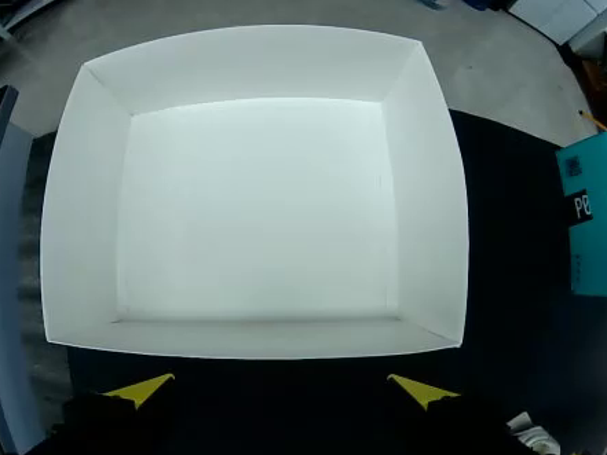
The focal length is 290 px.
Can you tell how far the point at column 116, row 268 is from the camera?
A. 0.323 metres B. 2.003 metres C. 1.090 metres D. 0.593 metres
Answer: A.
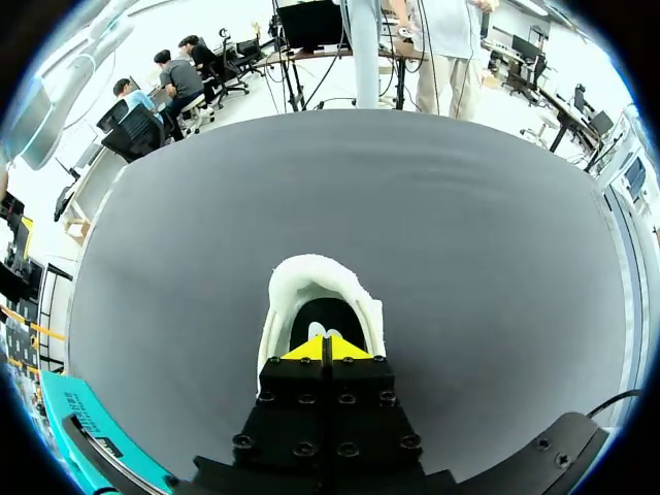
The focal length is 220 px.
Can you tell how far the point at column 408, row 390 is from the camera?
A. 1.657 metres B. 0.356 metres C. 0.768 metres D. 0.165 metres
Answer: D.
